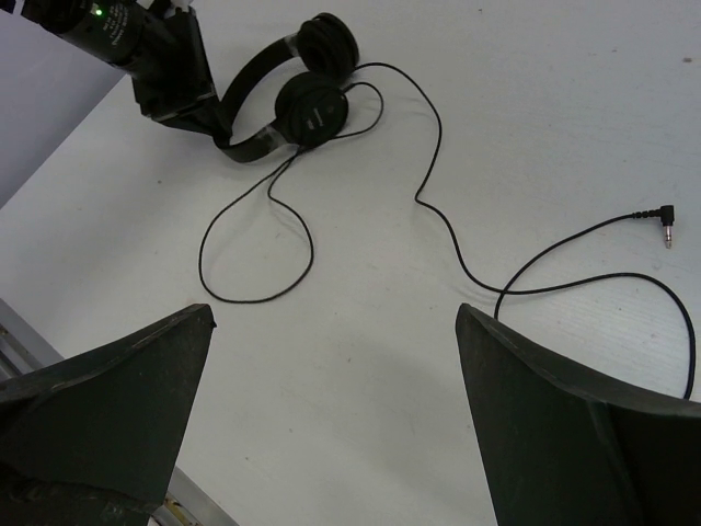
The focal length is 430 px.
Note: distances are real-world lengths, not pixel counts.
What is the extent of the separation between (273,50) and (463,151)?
264 millimetres

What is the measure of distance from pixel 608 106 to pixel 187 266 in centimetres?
40.4

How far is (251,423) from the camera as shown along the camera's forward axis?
32.2 centimetres

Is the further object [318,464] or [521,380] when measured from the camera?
[318,464]

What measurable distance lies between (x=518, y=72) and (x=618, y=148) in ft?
0.41

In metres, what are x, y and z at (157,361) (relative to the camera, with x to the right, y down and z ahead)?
(-0.050, 0.024, 0.110)

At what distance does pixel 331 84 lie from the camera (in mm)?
412

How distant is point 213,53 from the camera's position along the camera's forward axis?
0.61m

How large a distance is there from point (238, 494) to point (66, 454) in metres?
0.26

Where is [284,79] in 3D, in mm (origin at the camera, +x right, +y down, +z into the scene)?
(-81, -231, 519)

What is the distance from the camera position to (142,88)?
16.03 inches

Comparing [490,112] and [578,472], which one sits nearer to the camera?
[578,472]

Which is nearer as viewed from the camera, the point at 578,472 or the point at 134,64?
the point at 578,472

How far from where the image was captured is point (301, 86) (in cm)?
40.3

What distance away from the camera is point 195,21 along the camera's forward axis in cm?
40.2

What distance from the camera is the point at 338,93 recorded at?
41.6 centimetres

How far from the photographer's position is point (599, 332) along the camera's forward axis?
273mm
